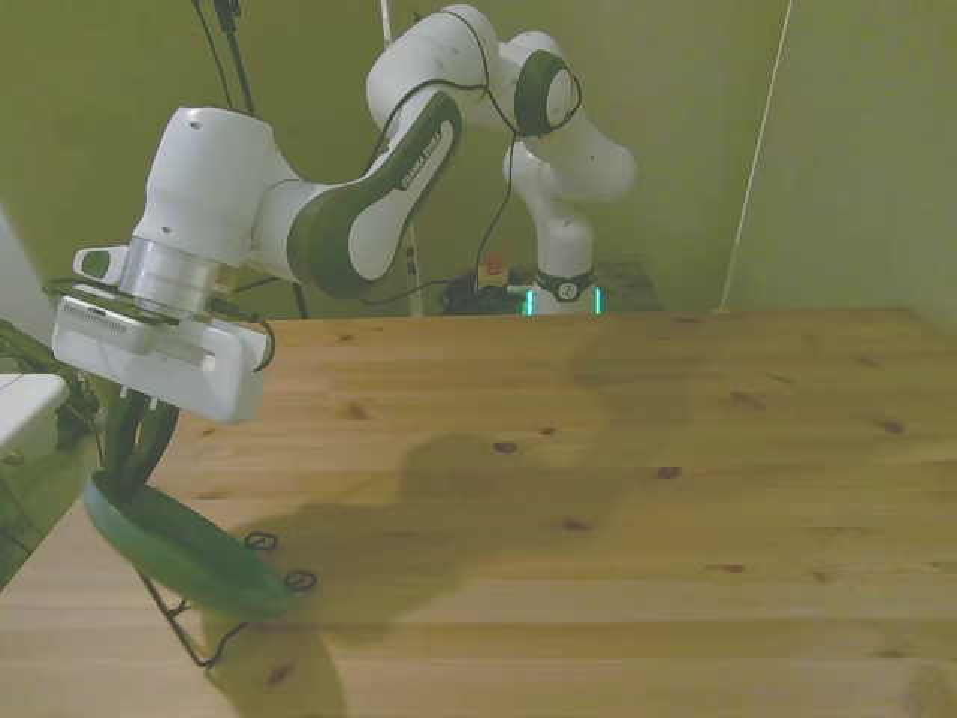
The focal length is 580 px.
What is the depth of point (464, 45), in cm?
64.1
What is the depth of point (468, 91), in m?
0.66
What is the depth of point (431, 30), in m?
0.63
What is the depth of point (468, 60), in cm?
64.4
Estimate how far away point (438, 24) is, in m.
0.64
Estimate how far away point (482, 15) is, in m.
0.67
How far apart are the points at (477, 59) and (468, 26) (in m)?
0.04
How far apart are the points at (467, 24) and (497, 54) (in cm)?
5.3
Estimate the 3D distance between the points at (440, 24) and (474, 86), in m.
0.07
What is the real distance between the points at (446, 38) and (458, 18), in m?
0.04
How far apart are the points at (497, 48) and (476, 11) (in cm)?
4.5
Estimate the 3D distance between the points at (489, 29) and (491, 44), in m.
0.02
